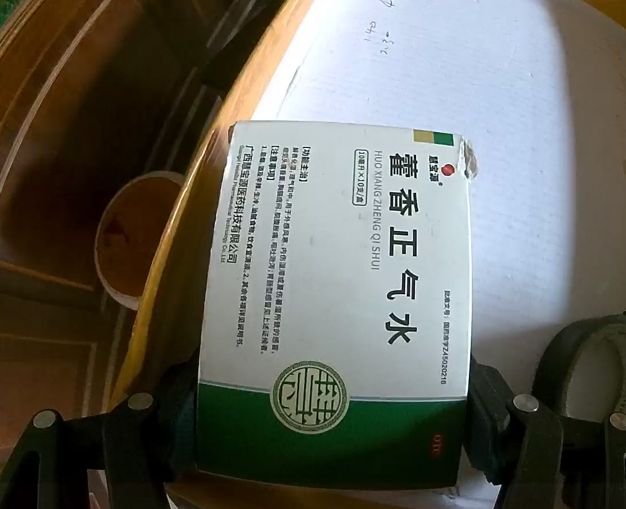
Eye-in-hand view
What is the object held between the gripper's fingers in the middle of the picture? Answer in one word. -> Box
What distance is point column 25, row 215 from the camera at? -> Approximately 568 millimetres.
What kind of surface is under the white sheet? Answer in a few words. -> A wooden tabletop
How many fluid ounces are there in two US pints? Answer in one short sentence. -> There are 32 fluid ounces in two US pints.
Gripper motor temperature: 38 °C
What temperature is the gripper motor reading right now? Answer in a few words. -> 38 °C
Give me the range from the camera to the medicine box at column 342, row 274. -> Approximately 89 millimetres.
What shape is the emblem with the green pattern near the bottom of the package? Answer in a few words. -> Round, like a circle
